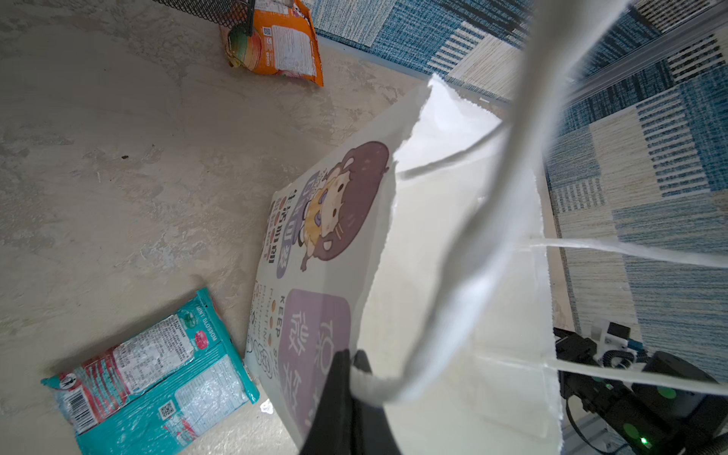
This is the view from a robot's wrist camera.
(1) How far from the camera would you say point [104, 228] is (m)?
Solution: 0.283 m
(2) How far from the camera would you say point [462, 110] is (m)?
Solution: 0.131 m
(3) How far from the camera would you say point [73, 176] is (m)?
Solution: 0.280 m
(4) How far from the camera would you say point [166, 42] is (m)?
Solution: 0.348 m
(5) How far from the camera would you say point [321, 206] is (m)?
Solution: 0.159 m
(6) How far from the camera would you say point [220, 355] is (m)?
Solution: 0.289 m
